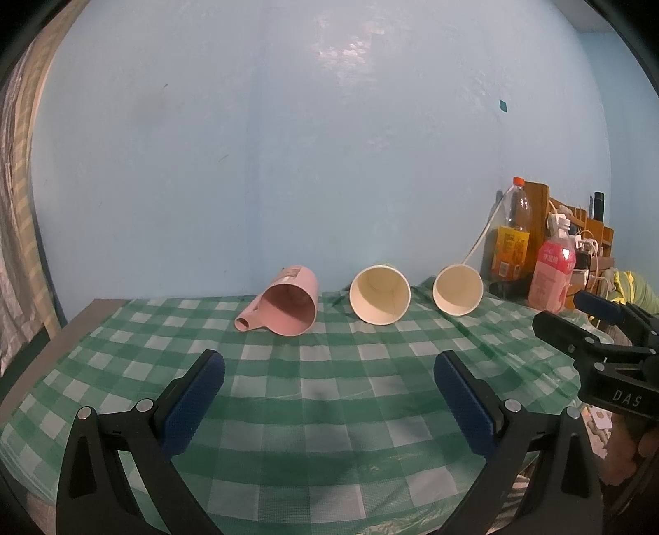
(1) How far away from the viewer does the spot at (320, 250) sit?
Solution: Maybe 43.4 cm.
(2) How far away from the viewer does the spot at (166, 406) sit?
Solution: Maybe 6.1 cm.
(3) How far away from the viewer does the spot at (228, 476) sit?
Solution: Maybe 12.7 cm.
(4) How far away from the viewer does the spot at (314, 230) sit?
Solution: Maybe 42.0 cm.
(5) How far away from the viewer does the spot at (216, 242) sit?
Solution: Maybe 38.4 cm.
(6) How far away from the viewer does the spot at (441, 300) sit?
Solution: Maybe 41.3 cm.
